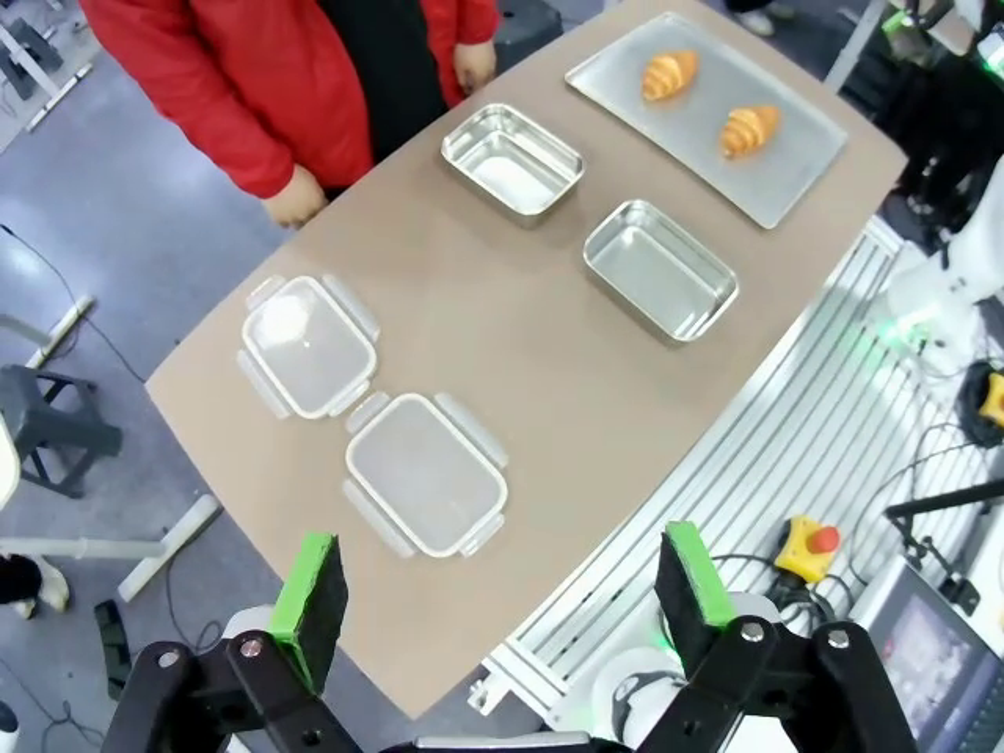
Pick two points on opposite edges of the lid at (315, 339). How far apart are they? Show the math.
Real size ≈ 13.3 cm
Edges: (269, 379), (345, 315)
Size in the image = √((345 − 269)² + (379 − 315)²) = 99 px
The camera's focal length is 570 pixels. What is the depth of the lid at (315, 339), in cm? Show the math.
Depth = focal length × real size / size in the image = 570 × 13.3 / 99 = 76.6 cm
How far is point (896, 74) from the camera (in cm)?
180.7
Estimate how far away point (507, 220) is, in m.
0.77
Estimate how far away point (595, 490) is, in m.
0.67
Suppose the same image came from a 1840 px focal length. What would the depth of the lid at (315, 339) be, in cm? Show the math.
Depth = focal length × real size / size in the image = 1840 × 13.3 / 99 = 247.2 cm
